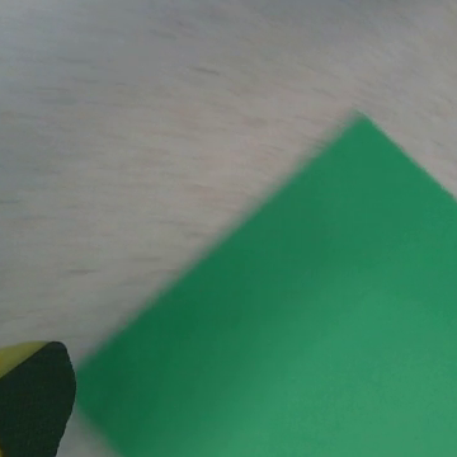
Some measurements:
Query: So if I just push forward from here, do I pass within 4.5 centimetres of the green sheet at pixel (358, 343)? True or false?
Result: False.
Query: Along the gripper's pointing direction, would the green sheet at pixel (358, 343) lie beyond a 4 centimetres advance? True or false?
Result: True.
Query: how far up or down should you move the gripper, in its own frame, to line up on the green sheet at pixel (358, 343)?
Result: 8.8 centimetres down.
